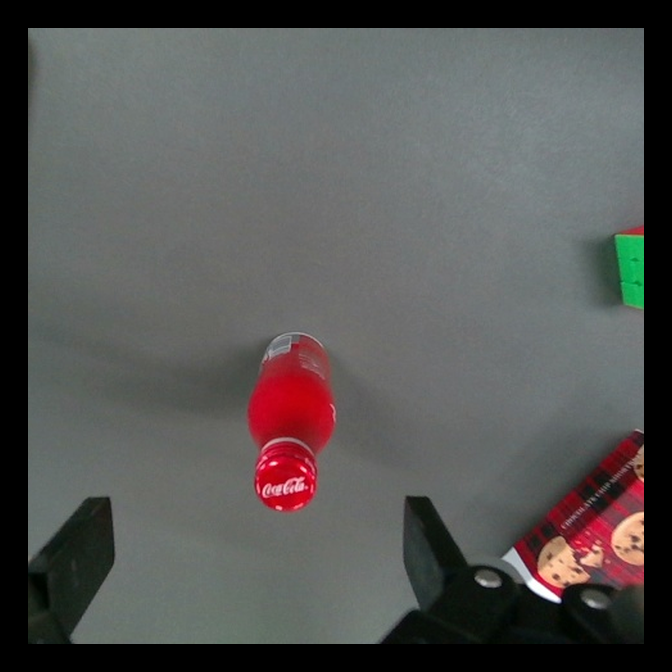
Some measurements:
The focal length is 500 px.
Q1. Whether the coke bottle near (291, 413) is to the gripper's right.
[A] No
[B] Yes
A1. B

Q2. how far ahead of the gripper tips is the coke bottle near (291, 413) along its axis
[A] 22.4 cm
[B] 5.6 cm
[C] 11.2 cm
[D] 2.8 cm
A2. C

